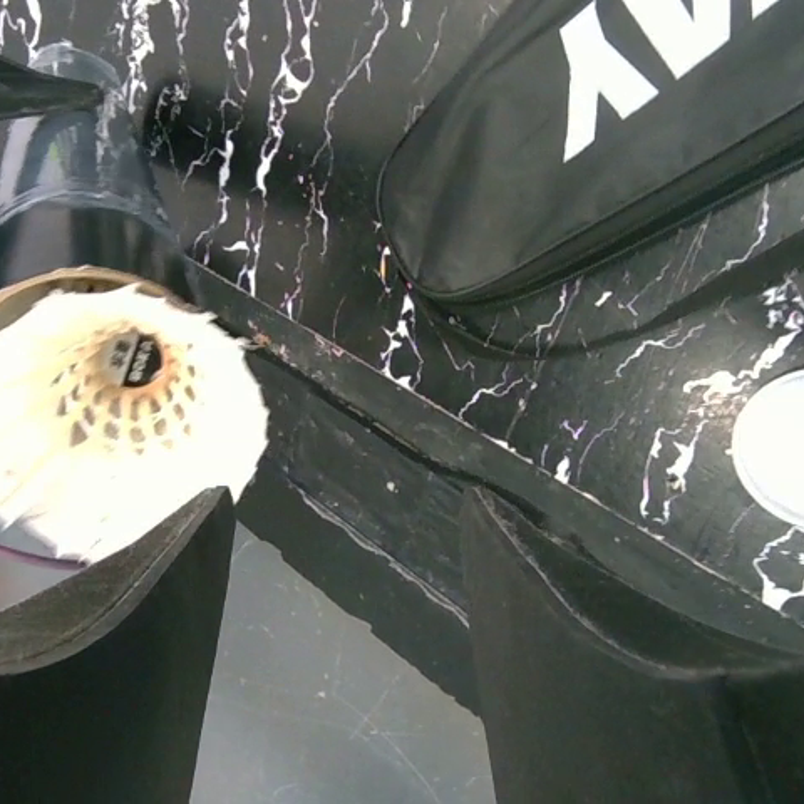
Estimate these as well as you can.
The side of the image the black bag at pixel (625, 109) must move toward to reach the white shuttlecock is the left.
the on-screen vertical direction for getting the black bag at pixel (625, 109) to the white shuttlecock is down
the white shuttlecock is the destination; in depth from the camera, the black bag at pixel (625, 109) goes closer
